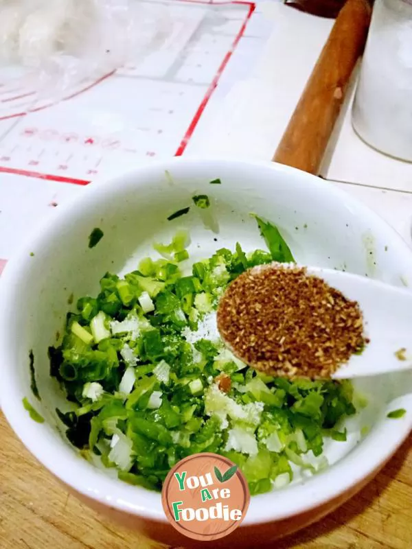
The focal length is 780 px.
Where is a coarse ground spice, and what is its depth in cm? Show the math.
Location: (290, 322)
Edge pixels: (220, 303), (365, 343)
Span in the image = sqrt((365 - 220)^2 + (343 - 303)^2) = 150 px
Real span: about 4.5 cm
Depth = focal length * real span / span in the image = 780 * 4.5 / 150 = 23.4 cm
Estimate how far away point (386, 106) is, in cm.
30.9
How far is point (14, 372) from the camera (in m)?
0.216
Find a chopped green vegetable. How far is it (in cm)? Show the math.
Location: (178, 377)
Edge pixels: (68, 316), (342, 440)
Span in the image = sqrt((342 - 68)^2 + (440 - 316)^2) = 301 px
Real span: about 9.5 cm
Depth = focal length * real span / span in the image = 780 * 9.5 / 301 = 24.6 cm
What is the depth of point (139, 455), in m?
0.227
